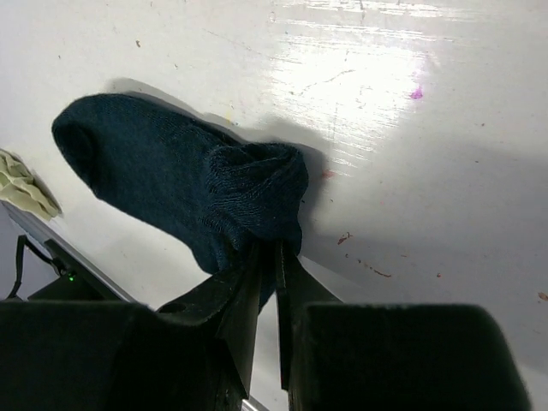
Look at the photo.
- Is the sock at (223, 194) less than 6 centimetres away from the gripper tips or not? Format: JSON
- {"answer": true}
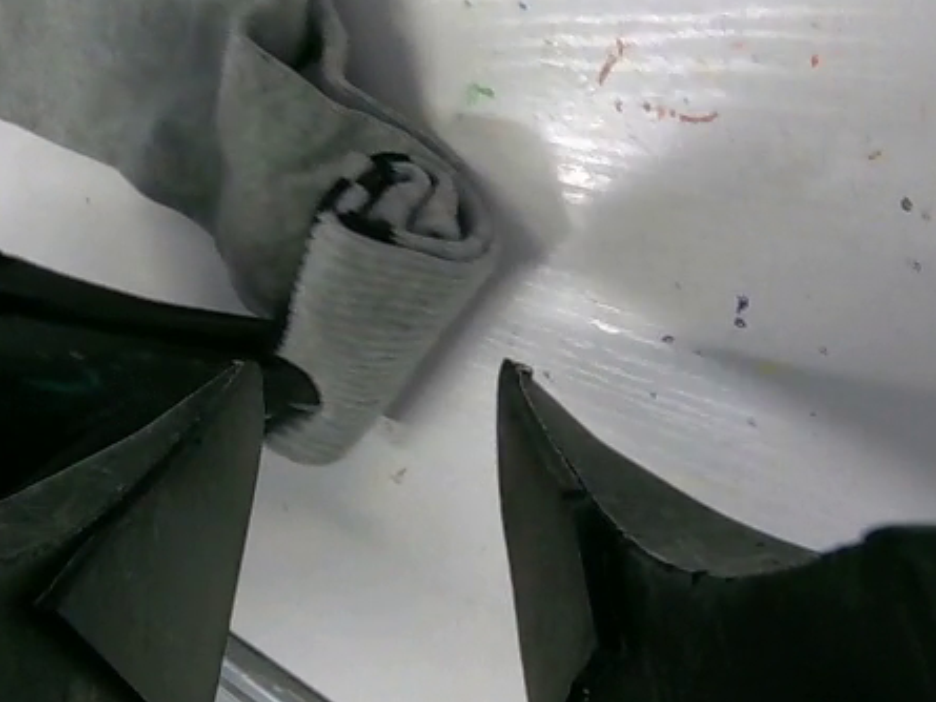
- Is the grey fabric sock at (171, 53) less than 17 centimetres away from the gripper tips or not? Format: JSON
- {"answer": true}
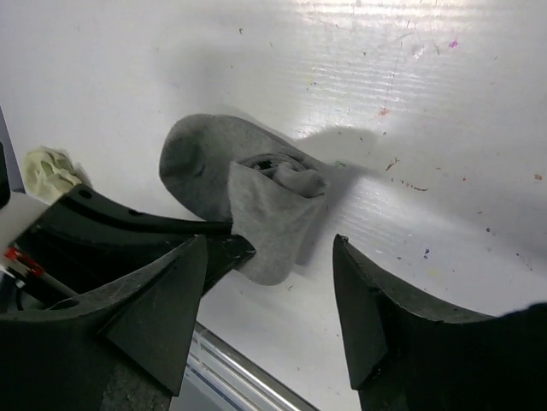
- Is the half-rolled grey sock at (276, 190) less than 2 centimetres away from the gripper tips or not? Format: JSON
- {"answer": false}
